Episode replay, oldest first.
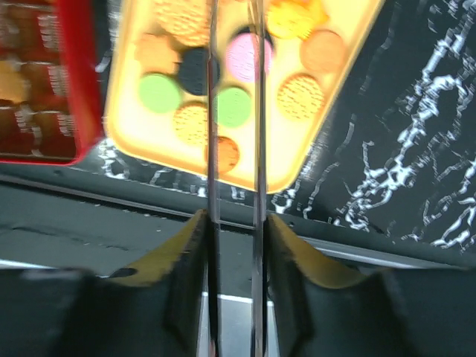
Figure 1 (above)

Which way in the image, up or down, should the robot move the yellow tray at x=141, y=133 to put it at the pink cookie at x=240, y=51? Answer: up
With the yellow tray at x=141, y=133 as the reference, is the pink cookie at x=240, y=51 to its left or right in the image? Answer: right
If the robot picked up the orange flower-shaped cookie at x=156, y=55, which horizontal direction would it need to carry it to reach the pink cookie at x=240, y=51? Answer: right
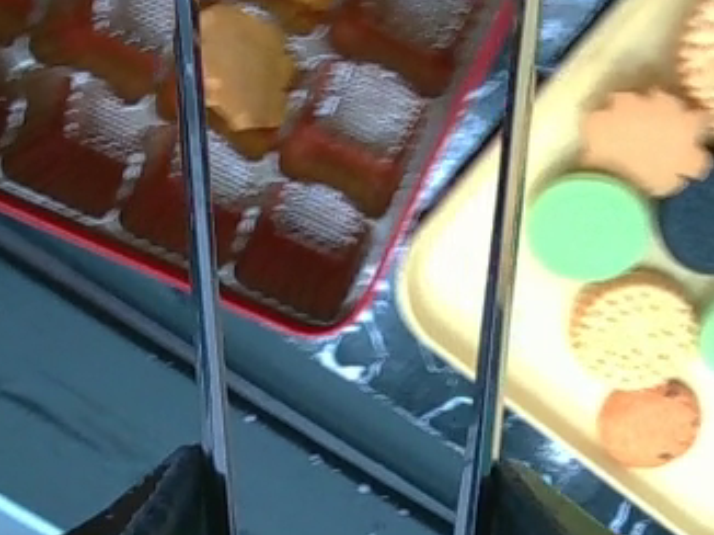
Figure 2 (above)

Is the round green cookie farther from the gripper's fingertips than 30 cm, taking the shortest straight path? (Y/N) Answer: N
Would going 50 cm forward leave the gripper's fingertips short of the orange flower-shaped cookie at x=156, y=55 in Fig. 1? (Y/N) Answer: N
